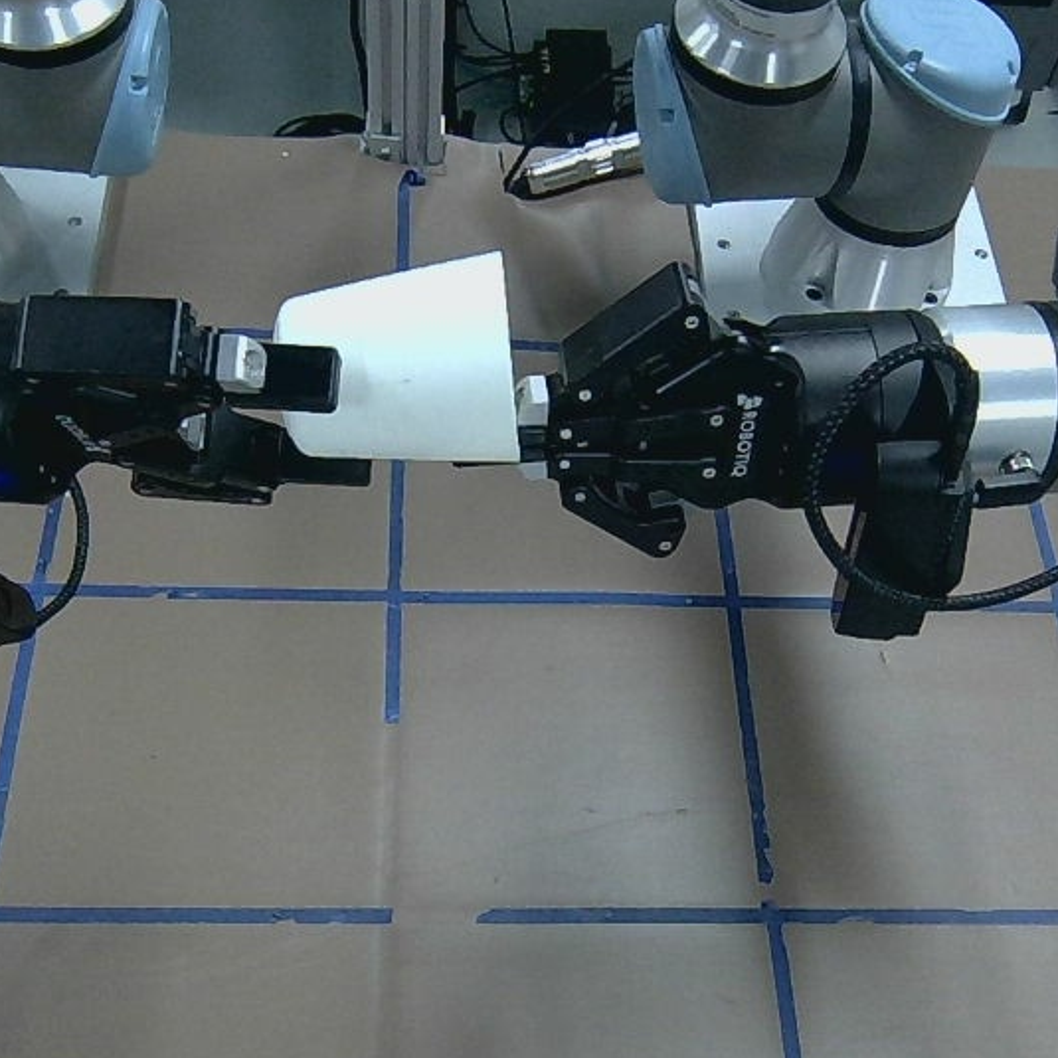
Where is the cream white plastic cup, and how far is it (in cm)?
(428, 374), 48.1 cm
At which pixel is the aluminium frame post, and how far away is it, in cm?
(402, 28), 109.2 cm
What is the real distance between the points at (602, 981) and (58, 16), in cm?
69.2
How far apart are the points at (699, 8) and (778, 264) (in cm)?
25.0
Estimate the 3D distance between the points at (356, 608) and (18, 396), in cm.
47.6
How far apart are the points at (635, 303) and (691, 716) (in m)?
0.462
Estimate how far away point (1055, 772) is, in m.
0.923
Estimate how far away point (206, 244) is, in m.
1.139
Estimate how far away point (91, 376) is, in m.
0.457
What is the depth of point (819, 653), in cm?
95.9
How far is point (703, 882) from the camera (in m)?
0.870
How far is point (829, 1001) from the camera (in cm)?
83.6
